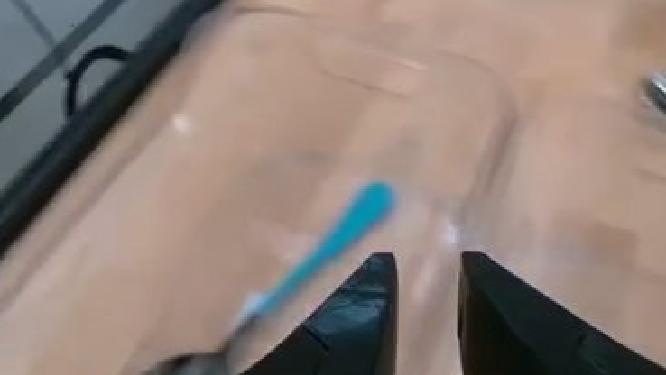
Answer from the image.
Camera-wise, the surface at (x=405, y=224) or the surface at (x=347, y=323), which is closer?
The surface at (x=347, y=323)
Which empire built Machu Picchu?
The Inca Empire built Machu Picchu.
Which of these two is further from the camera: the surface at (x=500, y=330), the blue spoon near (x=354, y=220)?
The blue spoon near (x=354, y=220)
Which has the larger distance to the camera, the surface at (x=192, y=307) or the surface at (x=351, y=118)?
The surface at (x=351, y=118)
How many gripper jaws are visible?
Two.
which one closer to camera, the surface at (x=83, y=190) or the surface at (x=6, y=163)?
The surface at (x=83, y=190)
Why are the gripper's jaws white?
They aren't white; they're black.
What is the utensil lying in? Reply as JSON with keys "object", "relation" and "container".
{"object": "utensil", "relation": "in", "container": "clear tray"}
